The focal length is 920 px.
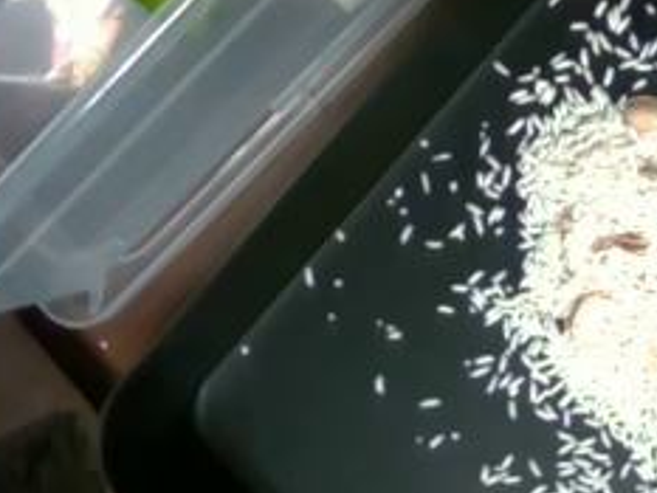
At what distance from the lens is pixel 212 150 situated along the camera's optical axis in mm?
312

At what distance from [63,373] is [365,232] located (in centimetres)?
12.5

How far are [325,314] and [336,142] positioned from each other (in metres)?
0.06

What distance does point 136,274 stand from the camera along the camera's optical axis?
1.129 feet

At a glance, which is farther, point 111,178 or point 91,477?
point 111,178

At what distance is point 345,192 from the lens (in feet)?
1.02

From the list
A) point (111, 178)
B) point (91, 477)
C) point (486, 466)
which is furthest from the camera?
point (486, 466)

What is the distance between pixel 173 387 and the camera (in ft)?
1.10

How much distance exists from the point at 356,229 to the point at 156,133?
7.8 cm

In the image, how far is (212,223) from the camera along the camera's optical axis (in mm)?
333

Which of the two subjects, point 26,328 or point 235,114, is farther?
point 26,328

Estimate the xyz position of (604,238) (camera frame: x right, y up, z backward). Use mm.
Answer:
(86, 2, -279)

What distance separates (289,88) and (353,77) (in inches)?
0.84

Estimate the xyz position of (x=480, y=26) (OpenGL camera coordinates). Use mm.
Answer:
(48, 70, -286)

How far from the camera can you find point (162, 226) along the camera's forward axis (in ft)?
1.10

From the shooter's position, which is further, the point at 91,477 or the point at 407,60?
the point at 407,60

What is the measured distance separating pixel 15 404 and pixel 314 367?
0.380 feet

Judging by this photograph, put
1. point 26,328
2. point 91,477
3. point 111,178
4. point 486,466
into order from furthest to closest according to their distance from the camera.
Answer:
1. point 26,328
2. point 486,466
3. point 111,178
4. point 91,477

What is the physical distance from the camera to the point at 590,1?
277 mm

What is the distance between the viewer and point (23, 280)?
0.30 metres

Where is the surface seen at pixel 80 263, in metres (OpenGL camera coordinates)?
(-0.078, -0.004, -0.325)

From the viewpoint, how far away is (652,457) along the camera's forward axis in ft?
0.92

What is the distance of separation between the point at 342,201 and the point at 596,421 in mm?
110
